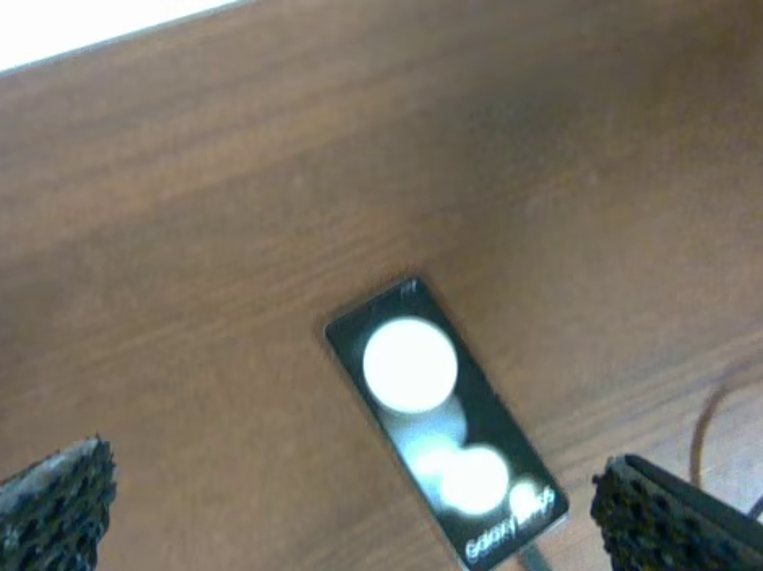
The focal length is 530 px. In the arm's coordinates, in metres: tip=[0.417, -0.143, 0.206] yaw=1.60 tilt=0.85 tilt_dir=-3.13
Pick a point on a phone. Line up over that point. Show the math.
Phone: pixel (492, 495)
Spot straight below the gripper: (355, 500)
Gap right in the picture ~ 0.076 m
Gap up in the picture ~ 0.003 m
Picture right, in the arm's axes = (cos(yaw), sin(yaw)) = (cos(1.60), sin(1.60)) = (-0.029, 1.000)
Picture up, in the arm's axes = (-sin(yaw), cos(yaw)) = (-1.000, -0.029)
Move = gap right * picture right + gap up * picture up = 0.076 * (-0.029, 1.000) + 0.003 * (-1.000, -0.029) = (-0.005, 0.076) m
Goal = tip + move = (0.417, -0.143) + (-0.005, 0.076) = (0.412, -0.067) m
Distance to move = sqrt((-0.005)**2 + 0.076**2) = 0.076 m
Lined up to begin with (within 0.02 m)? 0.076 >= 0.02, so no
